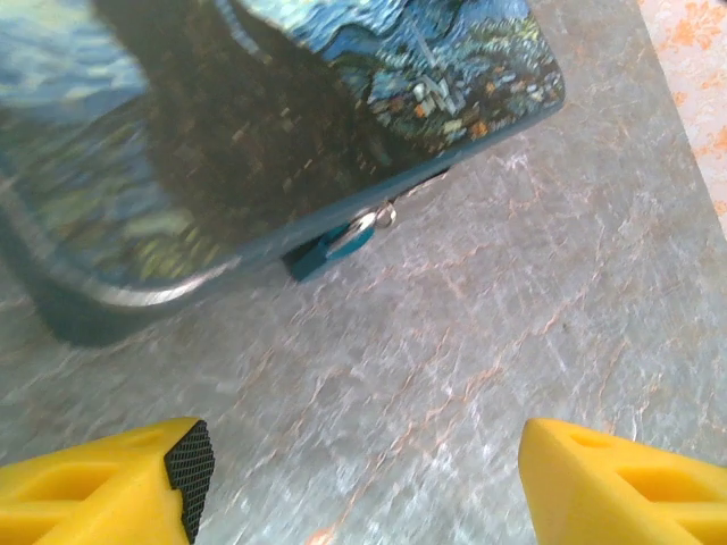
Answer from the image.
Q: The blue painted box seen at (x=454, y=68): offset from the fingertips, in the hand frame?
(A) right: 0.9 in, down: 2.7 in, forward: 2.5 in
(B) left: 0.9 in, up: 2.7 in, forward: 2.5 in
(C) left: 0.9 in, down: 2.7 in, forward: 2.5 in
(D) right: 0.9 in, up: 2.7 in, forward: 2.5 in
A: D
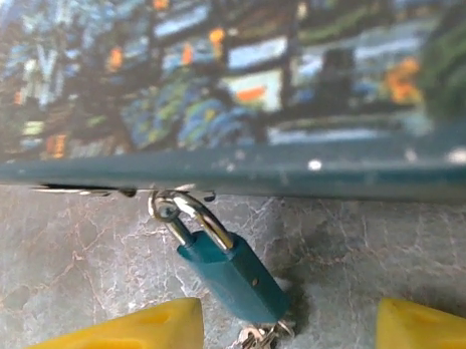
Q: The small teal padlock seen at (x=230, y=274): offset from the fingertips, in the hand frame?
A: left: 0.6 in, up: 0.3 in, forward: 0.3 in
